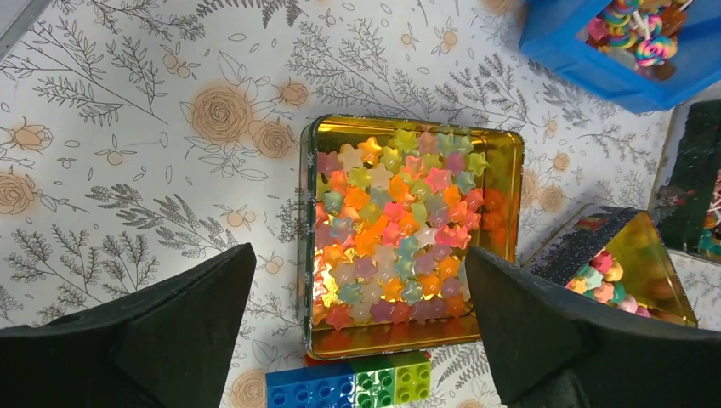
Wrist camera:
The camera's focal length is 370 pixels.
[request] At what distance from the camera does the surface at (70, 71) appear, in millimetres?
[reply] 235 millimetres
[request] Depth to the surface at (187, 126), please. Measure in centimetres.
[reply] 26.0 centimetres
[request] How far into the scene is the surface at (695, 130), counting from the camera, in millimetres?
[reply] 394 millimetres
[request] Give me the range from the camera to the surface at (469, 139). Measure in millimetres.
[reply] 323 millimetres
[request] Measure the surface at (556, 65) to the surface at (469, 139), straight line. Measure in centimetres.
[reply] 10.0 centimetres
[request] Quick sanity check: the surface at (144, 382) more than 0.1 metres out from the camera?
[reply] no
